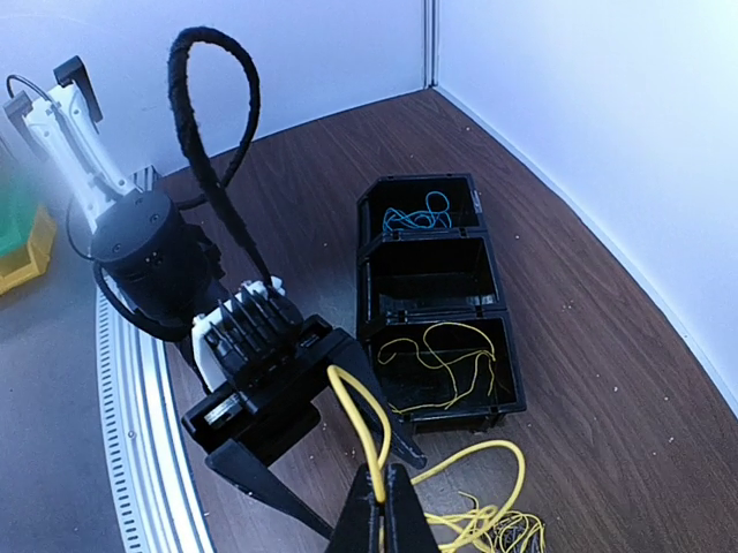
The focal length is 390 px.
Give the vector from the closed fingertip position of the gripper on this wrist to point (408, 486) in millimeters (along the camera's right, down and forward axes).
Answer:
(6, -7, -14)

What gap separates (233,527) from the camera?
0.370 metres

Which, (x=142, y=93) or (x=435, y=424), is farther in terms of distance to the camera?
(x=142, y=93)

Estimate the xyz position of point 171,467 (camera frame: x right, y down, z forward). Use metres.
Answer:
(-0.259, 0.246, 0.410)

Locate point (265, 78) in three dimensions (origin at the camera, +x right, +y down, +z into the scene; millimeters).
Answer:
(-238, -428, 763)

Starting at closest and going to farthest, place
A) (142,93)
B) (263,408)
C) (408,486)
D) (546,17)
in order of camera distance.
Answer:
(408,486)
(263,408)
(546,17)
(142,93)

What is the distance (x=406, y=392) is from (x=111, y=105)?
783 mm

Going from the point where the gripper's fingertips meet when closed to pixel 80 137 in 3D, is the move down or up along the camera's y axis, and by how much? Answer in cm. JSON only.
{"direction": "up", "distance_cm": 17.2}

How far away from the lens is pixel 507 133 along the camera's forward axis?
0.756 metres

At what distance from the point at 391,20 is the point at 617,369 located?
2.742ft

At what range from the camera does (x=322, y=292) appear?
558mm

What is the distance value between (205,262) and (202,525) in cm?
35.1

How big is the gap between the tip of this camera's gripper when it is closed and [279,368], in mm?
120

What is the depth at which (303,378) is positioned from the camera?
20.2 cm

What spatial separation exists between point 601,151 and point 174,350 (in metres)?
0.730

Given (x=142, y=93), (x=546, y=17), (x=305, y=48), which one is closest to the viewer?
(x=546, y=17)

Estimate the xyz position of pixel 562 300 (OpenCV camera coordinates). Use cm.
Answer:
(27.3, 3.8, 52.5)

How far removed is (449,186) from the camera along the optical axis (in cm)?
58.2

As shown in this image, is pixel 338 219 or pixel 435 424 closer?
pixel 435 424

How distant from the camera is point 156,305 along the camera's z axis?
211 millimetres

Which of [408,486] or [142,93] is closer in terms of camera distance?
[408,486]

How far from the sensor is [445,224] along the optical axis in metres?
0.582

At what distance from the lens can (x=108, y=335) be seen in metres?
0.525

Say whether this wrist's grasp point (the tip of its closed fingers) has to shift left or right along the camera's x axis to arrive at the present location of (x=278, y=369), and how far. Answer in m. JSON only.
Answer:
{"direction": "left", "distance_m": 0.053}

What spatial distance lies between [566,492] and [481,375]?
18.5 centimetres

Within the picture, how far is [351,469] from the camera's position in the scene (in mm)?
411

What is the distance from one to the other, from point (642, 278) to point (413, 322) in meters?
0.412
